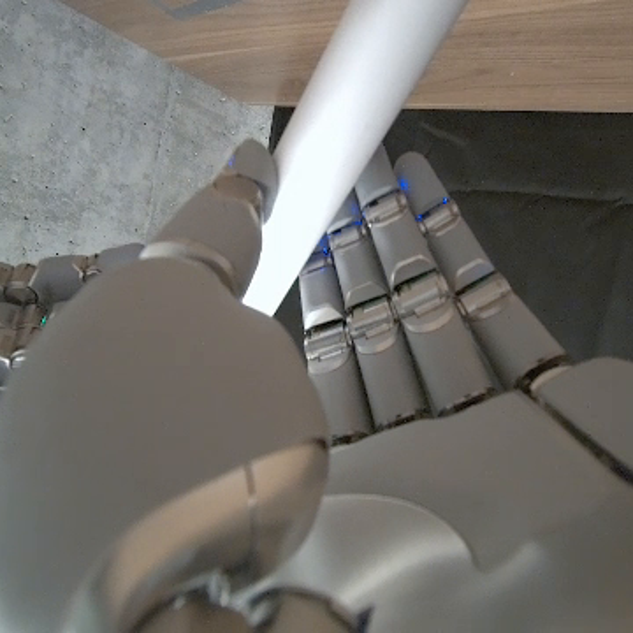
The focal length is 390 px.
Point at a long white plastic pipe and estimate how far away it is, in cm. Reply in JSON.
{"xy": [331, 130], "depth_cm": 10.6}
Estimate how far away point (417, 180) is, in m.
0.131
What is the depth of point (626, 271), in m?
0.392
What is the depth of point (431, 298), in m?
0.111
